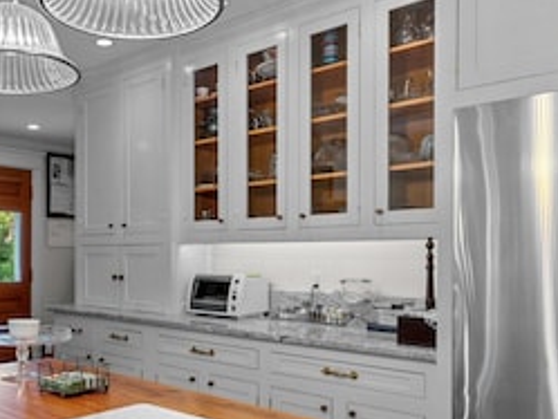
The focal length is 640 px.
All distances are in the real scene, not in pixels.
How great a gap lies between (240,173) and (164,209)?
581mm

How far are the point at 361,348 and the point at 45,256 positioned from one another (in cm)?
455

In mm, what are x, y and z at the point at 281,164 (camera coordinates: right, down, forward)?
(-14, -226, 3436)

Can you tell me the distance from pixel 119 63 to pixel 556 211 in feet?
9.44

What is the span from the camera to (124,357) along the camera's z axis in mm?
3746

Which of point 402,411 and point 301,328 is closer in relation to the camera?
point 402,411

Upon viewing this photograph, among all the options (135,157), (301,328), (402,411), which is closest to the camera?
(402,411)

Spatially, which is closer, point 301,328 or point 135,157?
point 301,328

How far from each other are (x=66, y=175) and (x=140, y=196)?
3.05 meters

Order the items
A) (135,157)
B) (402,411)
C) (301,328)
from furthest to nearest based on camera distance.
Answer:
(135,157), (301,328), (402,411)

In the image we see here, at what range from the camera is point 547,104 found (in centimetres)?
231

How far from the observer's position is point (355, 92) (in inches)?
126

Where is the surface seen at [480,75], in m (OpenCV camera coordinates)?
(0.70, -0.47, 2.54)

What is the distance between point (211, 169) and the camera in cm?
374

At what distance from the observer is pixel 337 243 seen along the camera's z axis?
3.56 metres

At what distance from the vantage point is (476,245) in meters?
2.41

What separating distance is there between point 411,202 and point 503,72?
74cm

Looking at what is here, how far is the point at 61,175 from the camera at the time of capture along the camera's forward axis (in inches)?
261

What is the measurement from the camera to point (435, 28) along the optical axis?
2.85 m

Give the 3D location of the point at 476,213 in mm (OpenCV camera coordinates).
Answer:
(663, 26, 2425)

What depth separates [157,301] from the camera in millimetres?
3868

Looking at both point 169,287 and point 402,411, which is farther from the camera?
point 169,287

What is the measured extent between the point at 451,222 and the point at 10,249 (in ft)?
16.0
